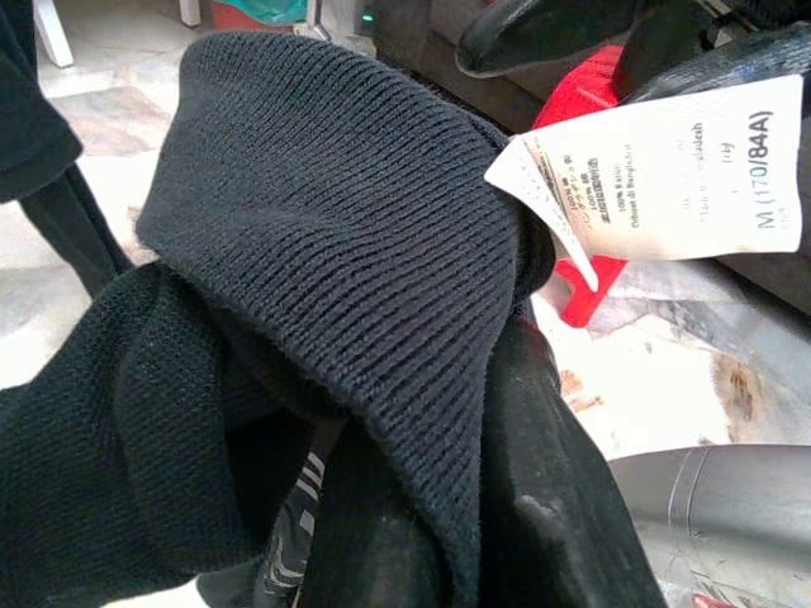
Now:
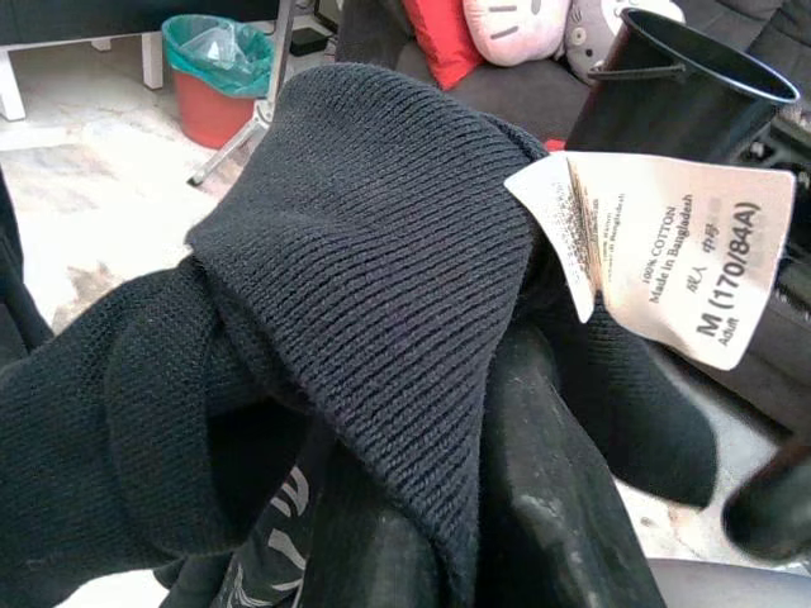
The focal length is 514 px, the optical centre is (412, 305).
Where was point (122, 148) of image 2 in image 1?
[167, 88]
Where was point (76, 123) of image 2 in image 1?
[121, 66]
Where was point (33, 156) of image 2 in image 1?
[86, 101]
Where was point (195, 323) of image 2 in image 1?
moved
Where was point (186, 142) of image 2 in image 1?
hidden
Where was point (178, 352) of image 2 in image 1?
moved
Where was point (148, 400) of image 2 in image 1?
moved
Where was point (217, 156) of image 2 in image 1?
hidden
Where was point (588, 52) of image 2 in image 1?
out of view
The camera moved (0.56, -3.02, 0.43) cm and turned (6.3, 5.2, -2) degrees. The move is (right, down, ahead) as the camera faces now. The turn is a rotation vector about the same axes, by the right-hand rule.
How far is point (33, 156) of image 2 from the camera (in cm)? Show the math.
In image 1: (86, 101)
Lens distortion: small
Corrected for the turn = (86, 101) rotated by (-6.3, -5.2, 2) degrees = (38, 141)
Shift in y = 141 - 156 = -15 px
Pixels from centre = 141 - 305 = -164 px
Depth = (focal length * move down - pixels from centre * move ahead) / shift = (514 * (-3.02) - (-164) * 0.43) / (-15) = (-1552.28 - (-70.52)) / (-15) = -1481.76 / (-15) = 98.8 cm
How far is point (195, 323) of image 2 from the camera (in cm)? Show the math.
In image 1: it moved, so can't triangulate
Estimated depth: about 7.0 cm
